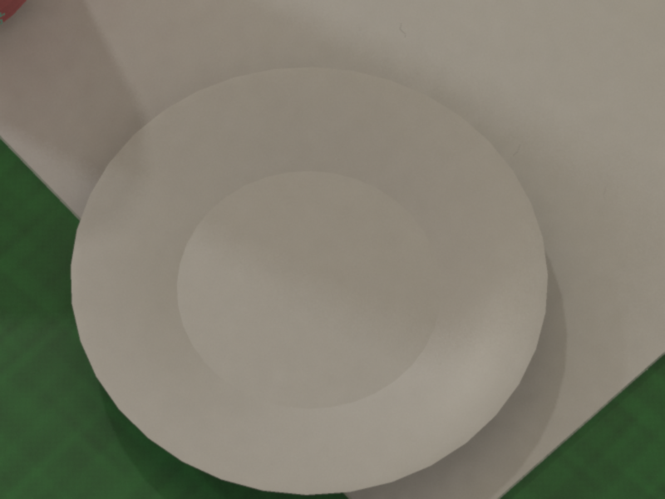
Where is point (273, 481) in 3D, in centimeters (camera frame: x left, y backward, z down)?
(1.9, -74.5, 7.4)

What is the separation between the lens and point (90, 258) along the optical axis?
2.561 ft

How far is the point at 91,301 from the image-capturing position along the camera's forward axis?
77.4 centimetres

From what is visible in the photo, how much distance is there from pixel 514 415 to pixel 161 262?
0.424ft

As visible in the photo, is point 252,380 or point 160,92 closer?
point 252,380

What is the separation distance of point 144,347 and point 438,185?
11.7 centimetres

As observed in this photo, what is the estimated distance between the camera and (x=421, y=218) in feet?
2.63

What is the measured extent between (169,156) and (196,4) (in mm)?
72

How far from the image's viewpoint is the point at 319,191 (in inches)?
31.76

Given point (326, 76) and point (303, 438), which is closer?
point (303, 438)

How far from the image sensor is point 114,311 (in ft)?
2.54

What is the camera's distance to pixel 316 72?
2.672 ft

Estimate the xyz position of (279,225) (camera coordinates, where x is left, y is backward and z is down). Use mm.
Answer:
(18, -800, -8)

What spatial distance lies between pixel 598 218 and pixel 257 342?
0.419 ft

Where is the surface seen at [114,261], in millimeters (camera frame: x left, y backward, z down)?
(73, -783, 4)

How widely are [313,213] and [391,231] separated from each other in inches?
1.09

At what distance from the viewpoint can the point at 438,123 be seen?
0.81 metres

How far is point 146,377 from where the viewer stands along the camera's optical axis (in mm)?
764

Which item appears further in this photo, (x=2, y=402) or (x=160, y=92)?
(x=160, y=92)

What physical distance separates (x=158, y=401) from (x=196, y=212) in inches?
2.95

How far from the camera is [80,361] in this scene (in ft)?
2.57
